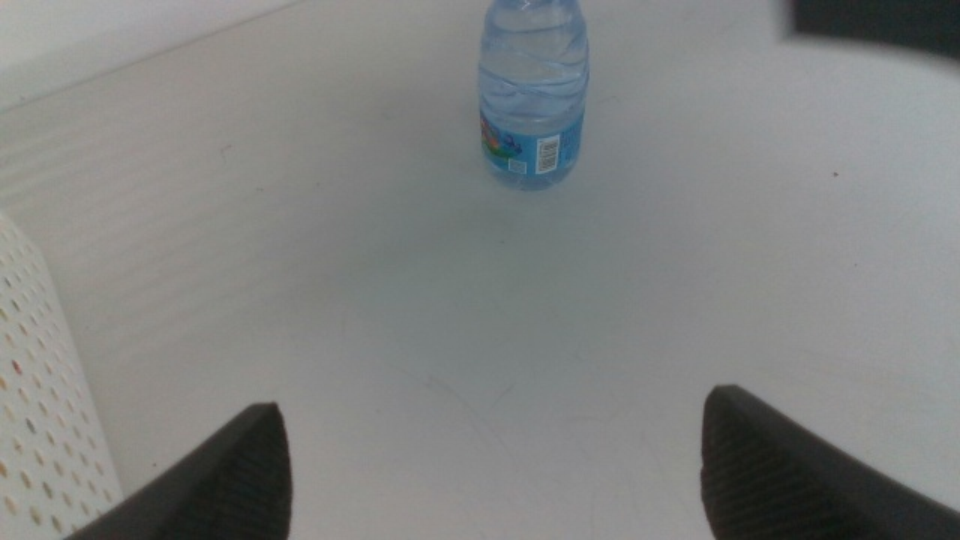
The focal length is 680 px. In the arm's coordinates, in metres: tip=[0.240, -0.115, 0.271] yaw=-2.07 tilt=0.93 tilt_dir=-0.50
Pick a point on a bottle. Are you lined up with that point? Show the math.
Bottle: pixel (534, 90)
Spot straight below the gripper: below the picture
Gap right in the picture: about 0.027 m
Gap up in the picture: about 0.245 m
Picture right, in the arm's axes = (cos(yaw), sin(yaw)) = (cos(-2.07), sin(-2.07)) = (-0.479, -0.878)
Picture up, in the arm's axes = (-sin(yaw), cos(yaw)) = (0.878, -0.479)
Move = gap right * picture right + gap up * picture up = 0.027 * (-0.479, -0.878) + 0.245 * (0.878, -0.479) = (0.202, -0.141) m
New position = tip + move = (0.240, -0.115) + (0.202, -0.141) = (0.442, -0.256) m
Length of the move = sqrt(0.202^2 + (-0.141)^2) = 0.246 m
Lined up (within 0.02 m)? 0.246 >= 0.02, so no
